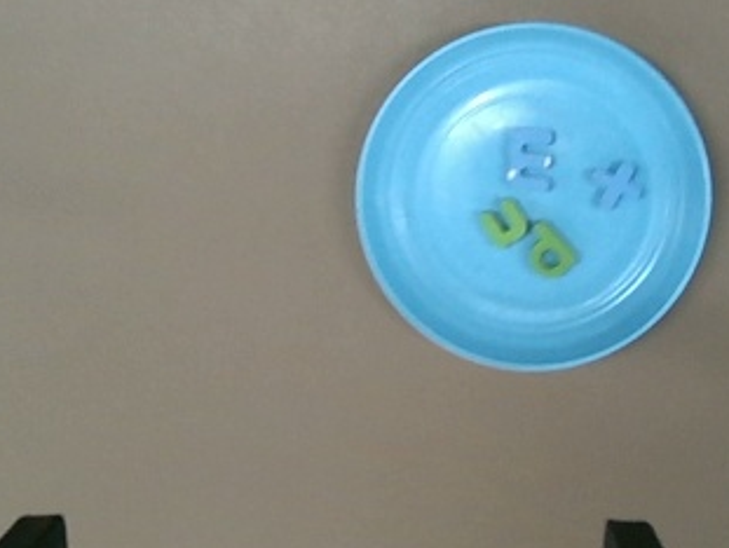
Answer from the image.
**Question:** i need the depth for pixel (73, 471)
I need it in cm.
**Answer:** 64.1

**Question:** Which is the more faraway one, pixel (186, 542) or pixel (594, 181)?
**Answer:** pixel (186, 542)

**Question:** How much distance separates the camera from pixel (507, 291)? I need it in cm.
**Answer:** 54.5

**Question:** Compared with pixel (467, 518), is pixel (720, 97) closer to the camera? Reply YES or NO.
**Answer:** YES.

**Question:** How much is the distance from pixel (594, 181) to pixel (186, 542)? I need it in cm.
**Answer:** 36.6

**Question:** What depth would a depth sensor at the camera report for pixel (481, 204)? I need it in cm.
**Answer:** 53.8

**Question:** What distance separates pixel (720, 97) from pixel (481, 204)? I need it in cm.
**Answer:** 14.8

